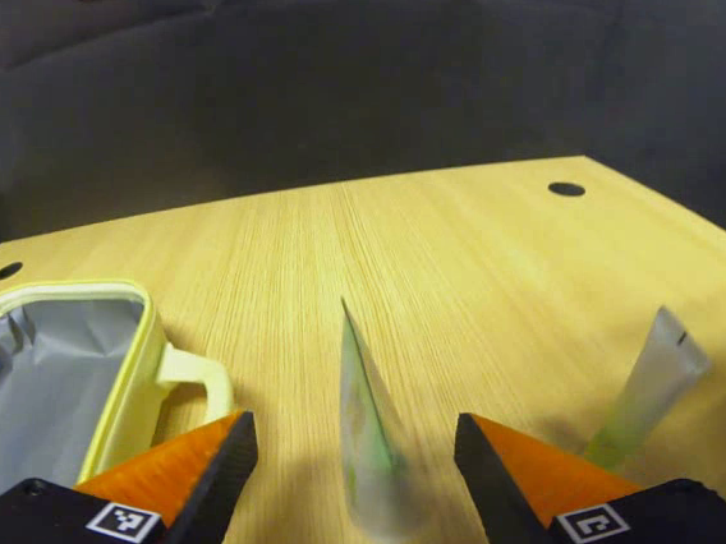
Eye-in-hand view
- From the camera's point of view, is point (441, 448) or point (528, 74) farther away?
- Point (528, 74).
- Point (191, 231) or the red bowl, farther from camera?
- No red bowl visible.
- Report the depth value at the wooden table at (462, 267). No need to be exact. Write numbers in words.
- Forty centimetres.
- Looking at this photo, what's the depth of point (217, 316)? No need to be exact. Write numbers in words.
- Thirty-seven centimetres.
